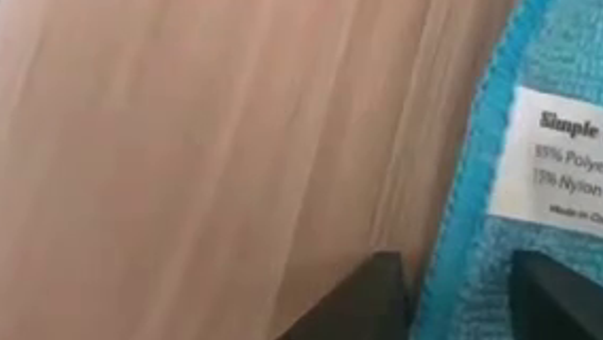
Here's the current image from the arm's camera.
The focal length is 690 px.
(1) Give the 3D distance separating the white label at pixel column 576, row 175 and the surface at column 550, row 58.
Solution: 1.7 cm
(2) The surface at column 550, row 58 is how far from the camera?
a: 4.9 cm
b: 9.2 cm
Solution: b: 9.2 cm
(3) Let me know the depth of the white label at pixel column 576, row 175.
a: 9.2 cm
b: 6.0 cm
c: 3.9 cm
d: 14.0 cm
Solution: a: 9.2 cm
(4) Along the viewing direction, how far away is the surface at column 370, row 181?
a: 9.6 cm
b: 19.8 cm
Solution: a: 9.6 cm
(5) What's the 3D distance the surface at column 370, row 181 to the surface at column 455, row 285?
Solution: 1.9 cm
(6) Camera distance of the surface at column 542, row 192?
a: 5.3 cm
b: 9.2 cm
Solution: b: 9.2 cm
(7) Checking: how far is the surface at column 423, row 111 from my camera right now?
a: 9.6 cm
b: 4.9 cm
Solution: a: 9.6 cm
